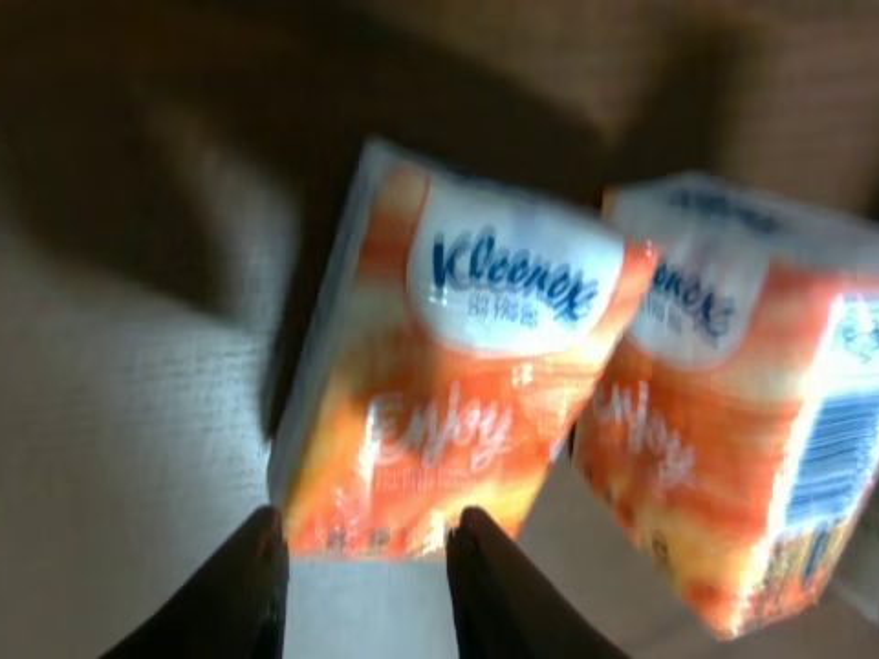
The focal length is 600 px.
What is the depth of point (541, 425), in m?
0.10
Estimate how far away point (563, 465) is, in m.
0.15
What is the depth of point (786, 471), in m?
0.09
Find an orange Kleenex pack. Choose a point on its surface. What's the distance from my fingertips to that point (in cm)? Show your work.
Where the fingertips would meet: pixel (358, 540), depth ≈ 9.5 cm
Orange Kleenex pack: pixel (744, 420), depth ≈ 9.3 cm
Forward = object depth - fingertip depth = 9.3 - 9.5 = -0.2 cm
Right of the fingertips ≈ 6.1 cm
Down from the fingertips ≈ -2.0 cm
Distance = √(forward² + right² + down²) = √((-0.2)² + 6.1² + (-2.0)²) = 6.4 cm
